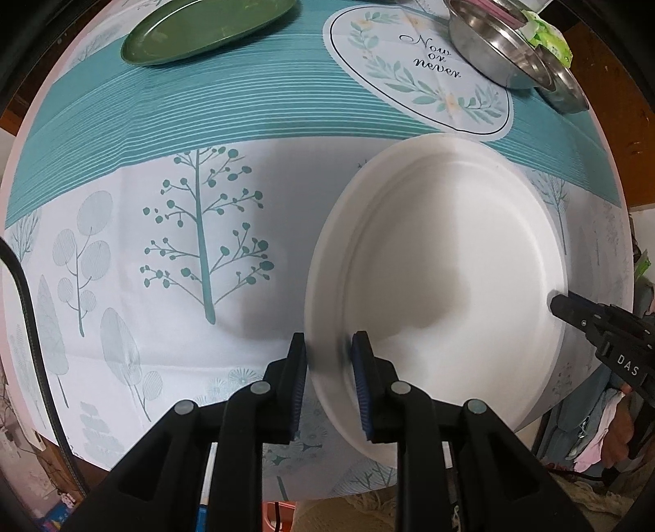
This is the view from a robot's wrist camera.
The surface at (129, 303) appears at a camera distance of 0.122 m.
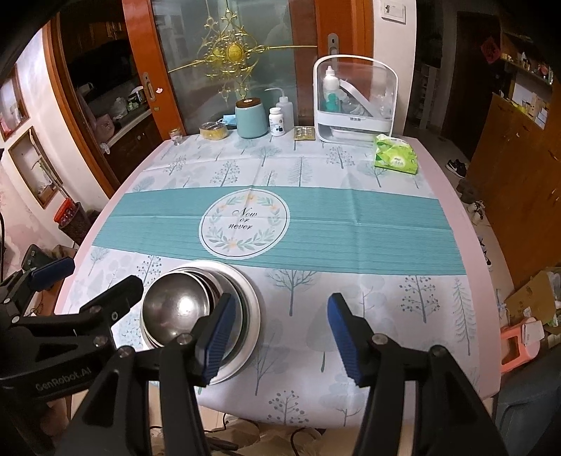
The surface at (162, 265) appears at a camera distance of 0.406 m.
